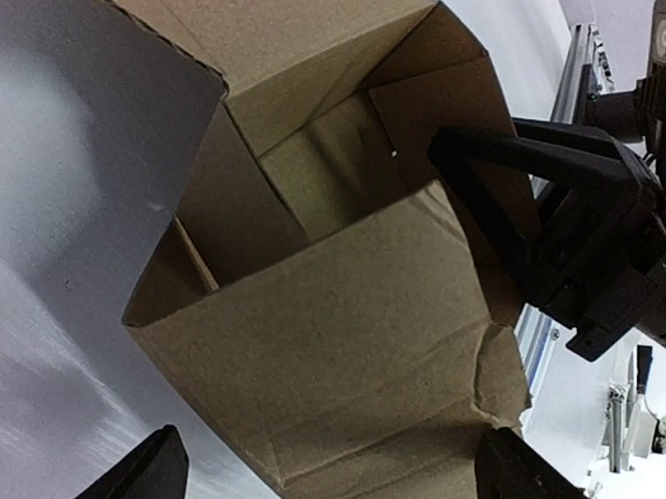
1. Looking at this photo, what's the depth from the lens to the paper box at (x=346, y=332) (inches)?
3.3
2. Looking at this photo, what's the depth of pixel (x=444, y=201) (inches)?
3.0
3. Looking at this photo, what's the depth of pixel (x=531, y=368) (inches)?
12.2
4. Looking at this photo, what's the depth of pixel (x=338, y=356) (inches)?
3.3
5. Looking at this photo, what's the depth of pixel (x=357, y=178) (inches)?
6.9
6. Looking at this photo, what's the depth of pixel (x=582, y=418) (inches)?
18.7
